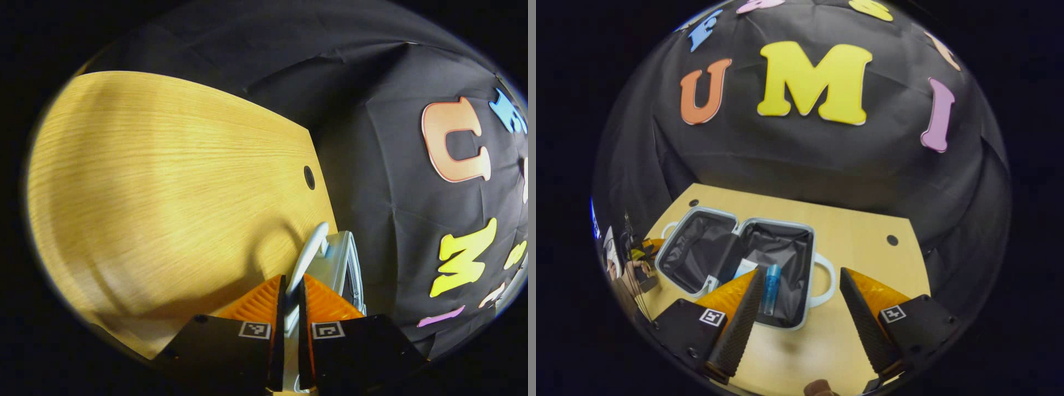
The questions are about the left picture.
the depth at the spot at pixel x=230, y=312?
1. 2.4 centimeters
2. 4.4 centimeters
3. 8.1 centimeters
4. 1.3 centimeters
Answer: 3
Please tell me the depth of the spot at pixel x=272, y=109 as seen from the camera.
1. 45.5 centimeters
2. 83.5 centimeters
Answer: 1
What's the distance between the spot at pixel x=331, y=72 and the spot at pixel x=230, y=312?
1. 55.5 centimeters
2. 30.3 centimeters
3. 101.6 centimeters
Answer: 1
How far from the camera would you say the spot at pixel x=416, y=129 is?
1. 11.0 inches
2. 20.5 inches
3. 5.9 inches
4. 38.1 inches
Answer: 1
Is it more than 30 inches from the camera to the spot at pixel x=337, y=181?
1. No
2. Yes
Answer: 1
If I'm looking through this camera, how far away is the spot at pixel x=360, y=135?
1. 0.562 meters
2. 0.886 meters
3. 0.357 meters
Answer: 3
